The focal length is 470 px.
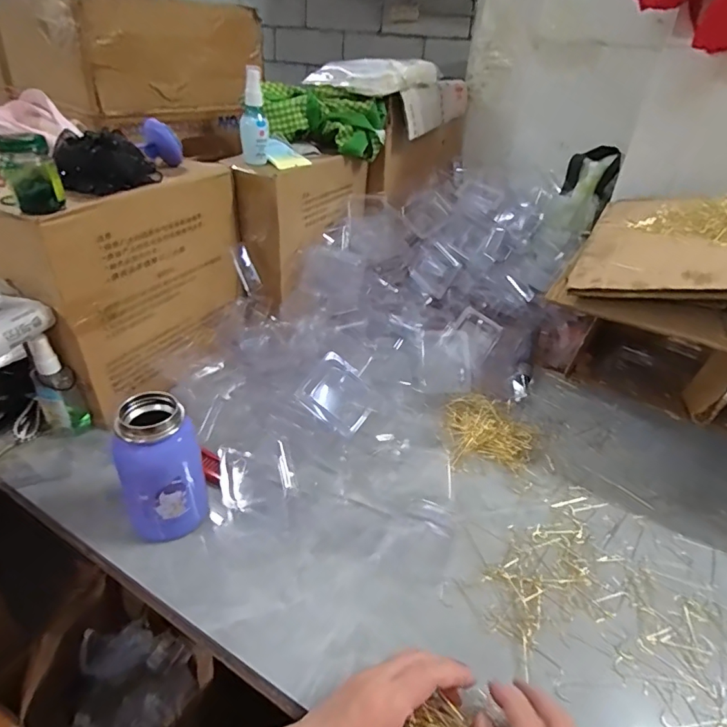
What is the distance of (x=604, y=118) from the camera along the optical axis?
0.954 m

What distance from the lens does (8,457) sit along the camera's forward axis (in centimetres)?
56.5

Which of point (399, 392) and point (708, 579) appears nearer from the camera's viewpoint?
point (708, 579)

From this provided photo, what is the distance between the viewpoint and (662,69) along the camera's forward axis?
781 millimetres

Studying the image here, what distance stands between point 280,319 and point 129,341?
0.732 feet

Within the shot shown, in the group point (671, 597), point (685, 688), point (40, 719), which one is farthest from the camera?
point (40, 719)

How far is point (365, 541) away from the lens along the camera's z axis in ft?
1.612

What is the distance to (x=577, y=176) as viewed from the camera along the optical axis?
93.7 centimetres

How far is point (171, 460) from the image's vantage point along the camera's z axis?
1.410 feet

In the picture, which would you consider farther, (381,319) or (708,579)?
(381,319)

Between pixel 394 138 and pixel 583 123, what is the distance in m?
0.421

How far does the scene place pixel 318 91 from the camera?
0.765 m

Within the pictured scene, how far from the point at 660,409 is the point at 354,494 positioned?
0.505 m

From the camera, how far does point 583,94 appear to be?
0.956 m

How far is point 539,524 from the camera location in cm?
52.3

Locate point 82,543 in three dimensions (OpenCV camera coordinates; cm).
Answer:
(-27.8, 17.8, 46.9)

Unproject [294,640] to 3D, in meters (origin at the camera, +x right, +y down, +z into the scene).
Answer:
(-0.059, 0.237, 0.405)

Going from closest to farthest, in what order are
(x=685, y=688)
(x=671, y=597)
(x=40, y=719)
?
(x=685, y=688) → (x=671, y=597) → (x=40, y=719)

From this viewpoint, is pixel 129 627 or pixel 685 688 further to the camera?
pixel 129 627

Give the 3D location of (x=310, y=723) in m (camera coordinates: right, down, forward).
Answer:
(-0.036, 0.250, 0.328)

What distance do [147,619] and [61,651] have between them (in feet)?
0.387

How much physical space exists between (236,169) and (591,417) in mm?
623

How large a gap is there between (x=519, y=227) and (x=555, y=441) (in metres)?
0.467
